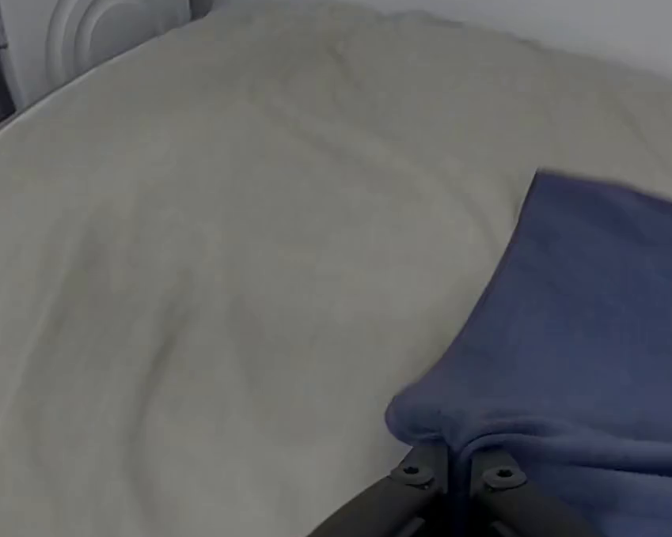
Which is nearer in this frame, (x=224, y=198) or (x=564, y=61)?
(x=224, y=198)

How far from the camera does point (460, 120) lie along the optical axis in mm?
503

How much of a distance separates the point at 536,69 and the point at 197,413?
71.6 centimetres

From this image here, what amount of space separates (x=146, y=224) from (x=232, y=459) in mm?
234

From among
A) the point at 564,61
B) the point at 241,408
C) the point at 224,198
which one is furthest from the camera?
the point at 564,61

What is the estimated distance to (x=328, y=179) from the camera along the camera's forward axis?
418mm

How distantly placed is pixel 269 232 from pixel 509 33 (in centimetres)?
84.3

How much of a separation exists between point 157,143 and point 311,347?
335mm

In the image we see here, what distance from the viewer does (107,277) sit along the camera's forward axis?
13.87 inches

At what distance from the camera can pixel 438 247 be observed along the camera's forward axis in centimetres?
34.8

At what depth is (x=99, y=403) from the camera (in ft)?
0.896

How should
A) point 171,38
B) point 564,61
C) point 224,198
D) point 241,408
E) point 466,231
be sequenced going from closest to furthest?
1. point 241,408
2. point 466,231
3. point 224,198
4. point 564,61
5. point 171,38

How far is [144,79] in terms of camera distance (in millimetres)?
642

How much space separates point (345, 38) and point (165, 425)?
71.0 cm

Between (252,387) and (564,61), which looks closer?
(252,387)

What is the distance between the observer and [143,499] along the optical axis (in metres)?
0.229

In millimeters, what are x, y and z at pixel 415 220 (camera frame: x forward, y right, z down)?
(371, 65, -40)

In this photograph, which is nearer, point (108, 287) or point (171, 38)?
point (108, 287)

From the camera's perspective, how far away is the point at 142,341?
307 mm

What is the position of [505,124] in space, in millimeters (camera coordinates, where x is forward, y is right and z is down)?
(499, 199, -177)

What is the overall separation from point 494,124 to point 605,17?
59.1 centimetres

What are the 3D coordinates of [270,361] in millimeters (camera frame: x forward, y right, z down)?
(290, -44, 59)

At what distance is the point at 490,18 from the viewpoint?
0.884 metres
